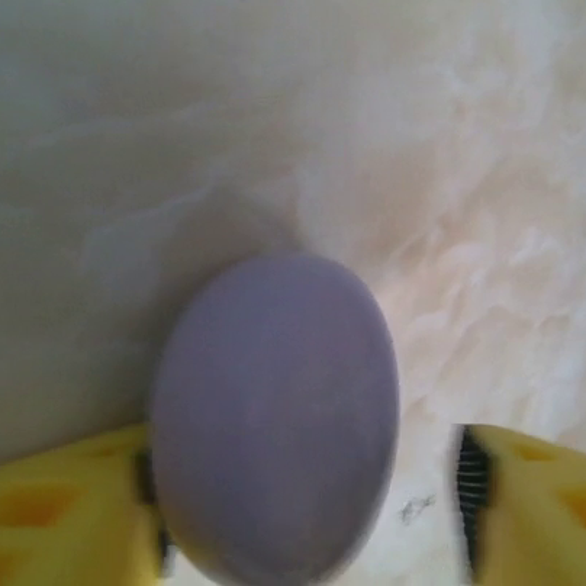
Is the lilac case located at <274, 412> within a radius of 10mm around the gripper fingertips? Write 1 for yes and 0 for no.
0
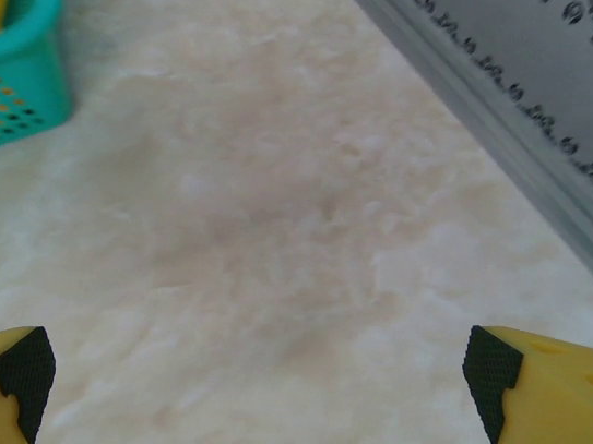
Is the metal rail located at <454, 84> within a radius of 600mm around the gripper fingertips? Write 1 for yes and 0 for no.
1
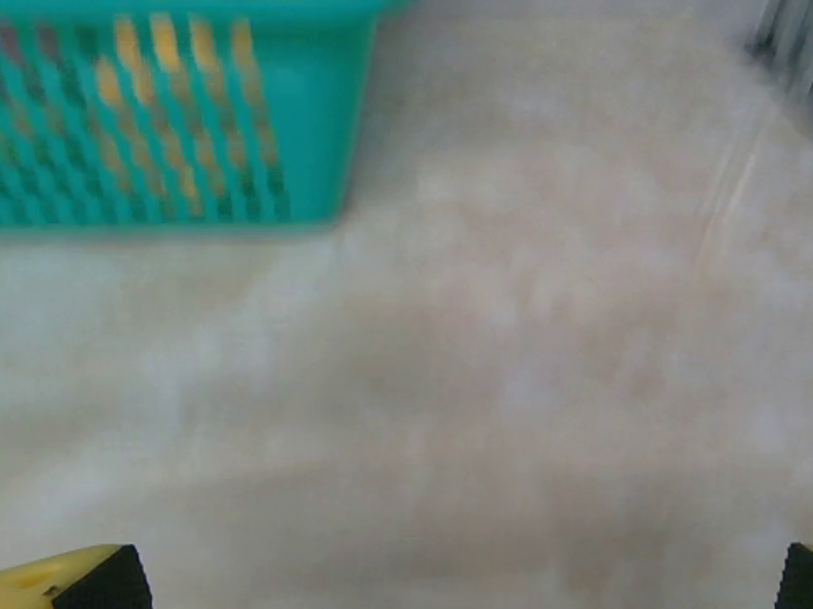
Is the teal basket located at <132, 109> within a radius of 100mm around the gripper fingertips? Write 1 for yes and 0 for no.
0
